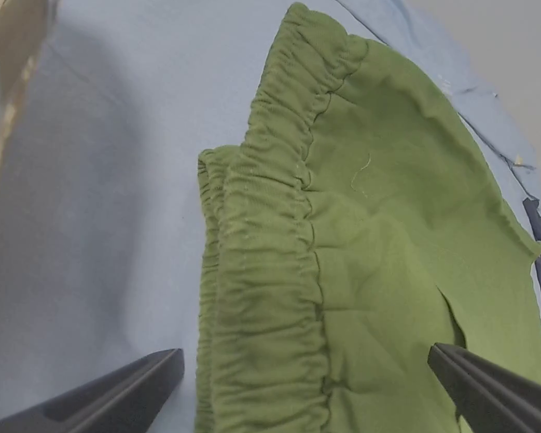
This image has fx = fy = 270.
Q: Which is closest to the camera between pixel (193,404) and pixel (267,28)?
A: pixel (193,404)
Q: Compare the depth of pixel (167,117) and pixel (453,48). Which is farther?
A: pixel (453,48)
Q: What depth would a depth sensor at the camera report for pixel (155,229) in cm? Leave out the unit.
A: 10.0
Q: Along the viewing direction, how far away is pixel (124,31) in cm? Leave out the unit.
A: 13.0
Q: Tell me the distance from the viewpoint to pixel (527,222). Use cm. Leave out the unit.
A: 47.8
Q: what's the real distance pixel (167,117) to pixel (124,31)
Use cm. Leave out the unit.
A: 7.1
